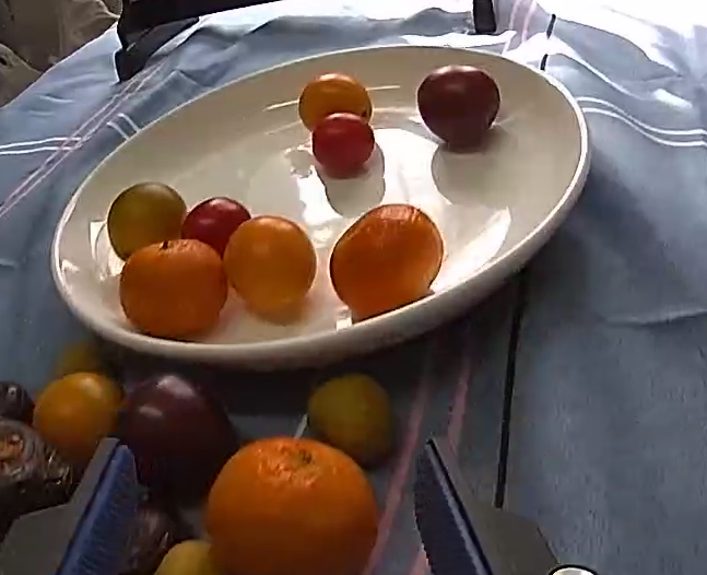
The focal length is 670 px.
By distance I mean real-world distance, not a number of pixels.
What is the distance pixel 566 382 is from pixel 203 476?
121 mm

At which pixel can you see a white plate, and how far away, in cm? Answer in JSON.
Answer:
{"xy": [548, 130], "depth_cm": 30.4}

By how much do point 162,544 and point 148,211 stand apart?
0.542 feet

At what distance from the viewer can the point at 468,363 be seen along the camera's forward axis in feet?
0.767

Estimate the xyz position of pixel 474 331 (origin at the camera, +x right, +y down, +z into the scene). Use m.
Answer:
(0.044, 0.016, 0.243)

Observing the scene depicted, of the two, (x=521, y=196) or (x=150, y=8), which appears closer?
(x=521, y=196)

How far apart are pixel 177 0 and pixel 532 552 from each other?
64.3 cm

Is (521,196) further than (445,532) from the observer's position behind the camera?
Yes

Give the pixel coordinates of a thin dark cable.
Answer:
[504,414]

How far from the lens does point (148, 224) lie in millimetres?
298

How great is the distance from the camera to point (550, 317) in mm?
238

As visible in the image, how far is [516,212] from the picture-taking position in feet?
0.928

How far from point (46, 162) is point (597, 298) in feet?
1.334

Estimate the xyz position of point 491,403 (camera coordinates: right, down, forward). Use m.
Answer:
(0.046, 0.038, 0.218)

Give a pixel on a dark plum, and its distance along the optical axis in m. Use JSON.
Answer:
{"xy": [178, 432], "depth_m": 0.200}

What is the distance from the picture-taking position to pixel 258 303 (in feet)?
0.844

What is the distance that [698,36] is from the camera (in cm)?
41.8

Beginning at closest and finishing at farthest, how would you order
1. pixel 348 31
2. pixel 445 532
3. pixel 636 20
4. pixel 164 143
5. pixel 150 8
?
pixel 445 532, pixel 164 143, pixel 636 20, pixel 348 31, pixel 150 8

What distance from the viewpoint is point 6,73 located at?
1.257m

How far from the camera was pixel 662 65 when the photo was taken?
1.276 ft
